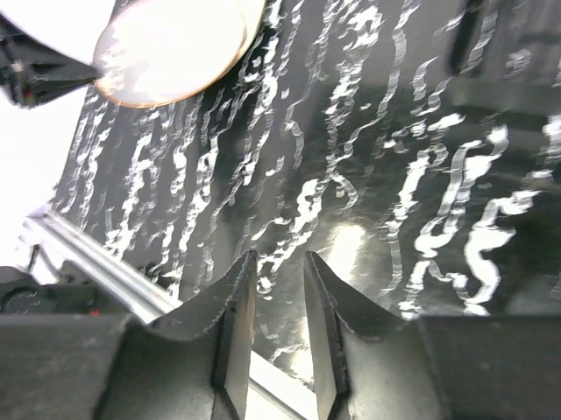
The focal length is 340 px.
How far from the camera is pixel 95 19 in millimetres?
692

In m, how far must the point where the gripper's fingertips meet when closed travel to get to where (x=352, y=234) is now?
0.201

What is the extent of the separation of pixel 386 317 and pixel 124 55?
46.8cm

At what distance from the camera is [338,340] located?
67 mm

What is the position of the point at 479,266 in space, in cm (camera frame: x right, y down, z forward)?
(16.0, 4.3, 27.9)

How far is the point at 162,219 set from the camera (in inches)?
19.16

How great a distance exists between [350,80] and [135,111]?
368 mm

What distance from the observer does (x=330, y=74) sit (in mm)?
375

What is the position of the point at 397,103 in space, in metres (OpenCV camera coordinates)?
(0.110, -0.107, 0.332)

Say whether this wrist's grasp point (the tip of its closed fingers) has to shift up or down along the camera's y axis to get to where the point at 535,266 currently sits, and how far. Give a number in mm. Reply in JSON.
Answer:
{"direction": "down", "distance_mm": 21}

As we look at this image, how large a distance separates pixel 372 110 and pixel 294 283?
0.639ft

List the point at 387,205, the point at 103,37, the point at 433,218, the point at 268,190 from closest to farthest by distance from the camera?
the point at 433,218
the point at 387,205
the point at 268,190
the point at 103,37

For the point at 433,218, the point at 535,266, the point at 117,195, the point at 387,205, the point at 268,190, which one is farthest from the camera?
the point at 117,195

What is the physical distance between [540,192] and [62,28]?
32.53 inches

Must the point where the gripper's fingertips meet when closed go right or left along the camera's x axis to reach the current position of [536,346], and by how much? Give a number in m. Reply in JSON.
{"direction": "right", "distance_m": 0.026}

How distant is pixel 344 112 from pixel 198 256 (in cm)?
25.1

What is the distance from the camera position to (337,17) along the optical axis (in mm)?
380

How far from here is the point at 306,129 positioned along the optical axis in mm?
382

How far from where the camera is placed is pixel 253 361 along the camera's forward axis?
1.239 feet

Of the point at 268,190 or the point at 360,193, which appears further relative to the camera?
the point at 268,190

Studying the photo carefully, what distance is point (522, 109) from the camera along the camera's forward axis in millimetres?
277

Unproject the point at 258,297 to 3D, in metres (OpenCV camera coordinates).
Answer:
(-0.029, 0.094, 0.386)

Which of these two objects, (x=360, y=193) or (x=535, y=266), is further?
(x=360, y=193)

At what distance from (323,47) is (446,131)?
172mm

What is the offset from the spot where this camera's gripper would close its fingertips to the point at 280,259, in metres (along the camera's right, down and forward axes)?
(-0.003, 0.031, 0.228)

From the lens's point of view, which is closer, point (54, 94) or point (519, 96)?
point (519, 96)

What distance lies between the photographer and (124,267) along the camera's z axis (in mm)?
518
